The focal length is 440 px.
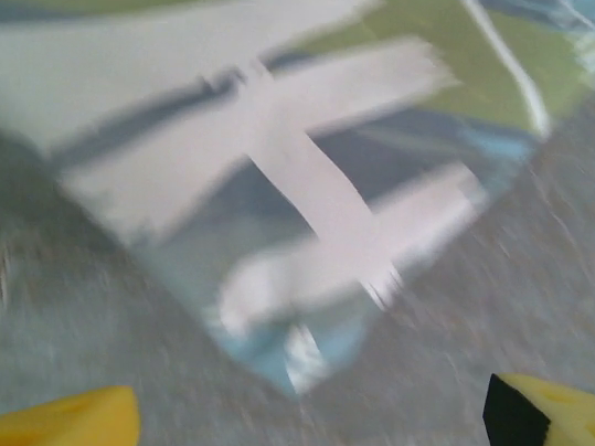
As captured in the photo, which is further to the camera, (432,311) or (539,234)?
(539,234)

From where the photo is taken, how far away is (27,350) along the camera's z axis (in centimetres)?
11.9

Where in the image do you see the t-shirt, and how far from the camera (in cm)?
(286,169), 11.7 cm

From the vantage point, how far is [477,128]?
0.14 m

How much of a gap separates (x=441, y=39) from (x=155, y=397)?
149mm

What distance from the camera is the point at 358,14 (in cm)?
12.2

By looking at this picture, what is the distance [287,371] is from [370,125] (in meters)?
0.08

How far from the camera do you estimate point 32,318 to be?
11.8 cm

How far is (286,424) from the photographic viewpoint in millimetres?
180

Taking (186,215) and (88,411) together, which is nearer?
(88,411)

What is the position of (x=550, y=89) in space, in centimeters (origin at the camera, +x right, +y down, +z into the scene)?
(8.9, -4.7, 15.2)

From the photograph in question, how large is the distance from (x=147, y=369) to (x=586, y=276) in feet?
0.98

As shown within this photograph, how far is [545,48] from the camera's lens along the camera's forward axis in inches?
5.92

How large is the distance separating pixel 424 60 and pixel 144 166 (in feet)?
0.30

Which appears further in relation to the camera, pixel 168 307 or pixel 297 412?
pixel 297 412

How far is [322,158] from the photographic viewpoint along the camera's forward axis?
122mm

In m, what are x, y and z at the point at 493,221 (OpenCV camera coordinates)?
(0.101, -0.001, 0.221)

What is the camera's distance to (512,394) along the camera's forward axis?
7.8 centimetres
